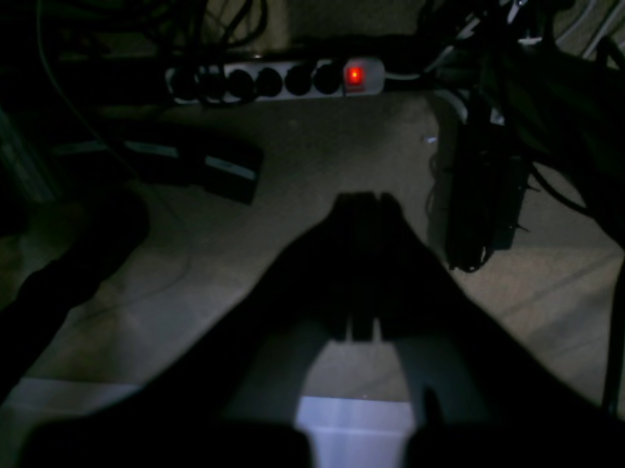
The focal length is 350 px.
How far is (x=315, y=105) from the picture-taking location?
22.37 inches

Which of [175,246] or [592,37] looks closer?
[592,37]

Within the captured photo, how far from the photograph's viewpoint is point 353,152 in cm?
59.4

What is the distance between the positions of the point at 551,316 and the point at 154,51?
35.05 inches

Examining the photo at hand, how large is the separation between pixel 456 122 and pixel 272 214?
1.194 feet

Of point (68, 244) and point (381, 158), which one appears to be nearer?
point (381, 158)

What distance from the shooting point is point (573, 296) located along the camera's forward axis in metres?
0.67

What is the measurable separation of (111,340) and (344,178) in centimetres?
76.7

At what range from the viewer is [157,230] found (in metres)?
0.76

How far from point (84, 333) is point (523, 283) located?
3.502 feet

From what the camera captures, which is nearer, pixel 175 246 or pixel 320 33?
pixel 320 33

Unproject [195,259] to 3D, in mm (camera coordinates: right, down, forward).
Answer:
(-241, 53, 780)

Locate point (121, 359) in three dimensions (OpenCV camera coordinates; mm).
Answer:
(-508, 340, 1018)

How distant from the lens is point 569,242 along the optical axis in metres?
0.61

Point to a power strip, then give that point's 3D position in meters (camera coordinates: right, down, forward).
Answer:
[276, 80], at (-0.047, -0.211, 0.497)

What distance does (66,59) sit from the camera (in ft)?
1.91

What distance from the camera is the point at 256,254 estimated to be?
29.36 inches

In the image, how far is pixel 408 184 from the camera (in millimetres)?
603
